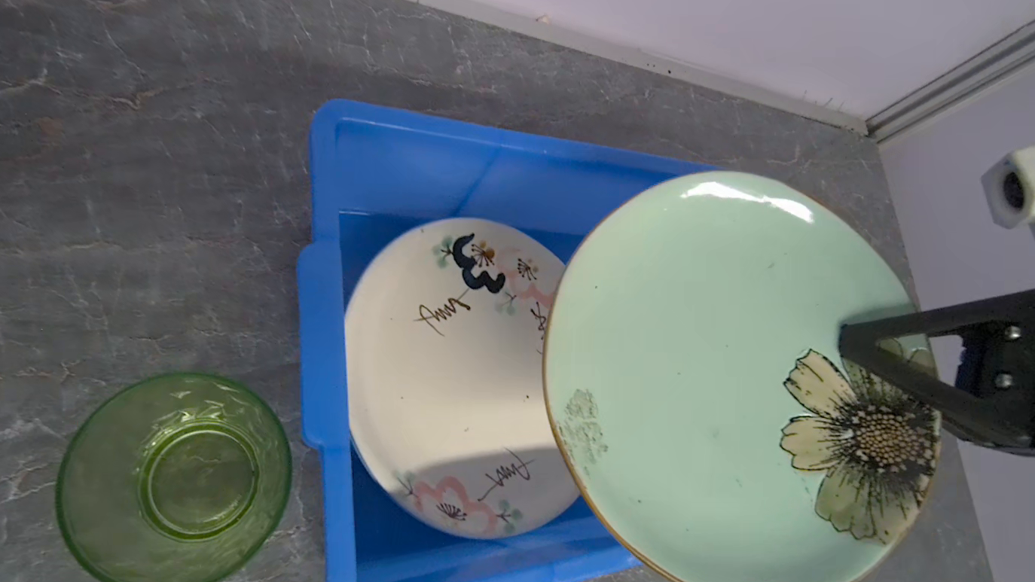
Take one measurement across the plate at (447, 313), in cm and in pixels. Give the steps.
Real size ≈ 19.3 cm
Edge pixels: (448, 219), (469, 536)
Size in pixels = sqrt((469 - 448)^2 + (536 - 219)^2) = 318 px
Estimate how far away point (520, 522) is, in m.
0.32
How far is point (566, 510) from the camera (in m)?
0.36
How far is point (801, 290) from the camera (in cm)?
27.0
